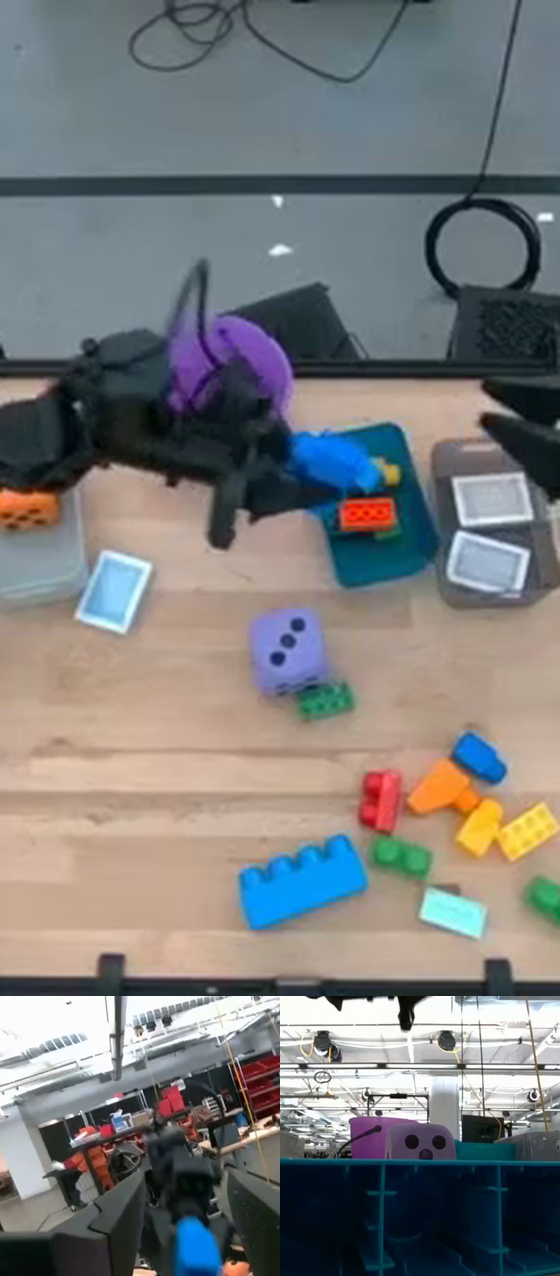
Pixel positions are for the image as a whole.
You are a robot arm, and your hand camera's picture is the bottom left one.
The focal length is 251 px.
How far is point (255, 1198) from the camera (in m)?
0.080
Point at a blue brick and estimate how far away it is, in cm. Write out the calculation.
Pixel: (192, 1244)
Endpoints: (173, 1246), (217, 1246)
Size in the image = 217 - 173 = 44 px
Physical size: about 3.8 cm
Distance from the camera = focal length * physical size / size in the image = 251 * 3.8 / 44 = 21.7 cm
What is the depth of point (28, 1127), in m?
4.834
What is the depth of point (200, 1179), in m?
0.300
